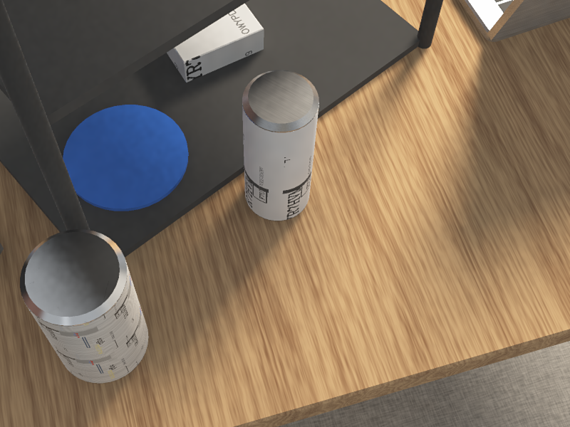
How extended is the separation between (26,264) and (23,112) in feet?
0.37

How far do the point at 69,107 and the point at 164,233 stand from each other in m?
0.20

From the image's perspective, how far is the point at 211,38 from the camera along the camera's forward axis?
71.5cm

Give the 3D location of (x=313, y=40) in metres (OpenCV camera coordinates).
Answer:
(0.026, -0.158, 0.754)

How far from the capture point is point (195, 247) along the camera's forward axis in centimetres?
65.8

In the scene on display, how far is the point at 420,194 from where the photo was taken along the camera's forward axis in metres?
0.69

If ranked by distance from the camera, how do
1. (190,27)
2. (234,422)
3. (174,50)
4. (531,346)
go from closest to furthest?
1. (190,27)
2. (234,422)
3. (531,346)
4. (174,50)

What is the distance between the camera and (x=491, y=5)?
2.548ft

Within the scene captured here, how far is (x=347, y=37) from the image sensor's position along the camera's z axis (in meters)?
0.76

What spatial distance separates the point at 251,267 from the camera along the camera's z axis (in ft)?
2.13

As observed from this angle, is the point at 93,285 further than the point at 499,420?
No

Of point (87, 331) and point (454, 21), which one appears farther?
point (454, 21)

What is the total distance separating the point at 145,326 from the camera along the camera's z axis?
603mm

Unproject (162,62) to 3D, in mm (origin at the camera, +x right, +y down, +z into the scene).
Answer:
(-110, -135, 737)

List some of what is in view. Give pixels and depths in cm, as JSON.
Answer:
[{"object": "can", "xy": [85, 304], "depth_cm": 50.1}]

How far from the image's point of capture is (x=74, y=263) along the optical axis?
20.23 inches

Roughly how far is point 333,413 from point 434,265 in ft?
2.90

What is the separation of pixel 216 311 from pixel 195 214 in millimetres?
87
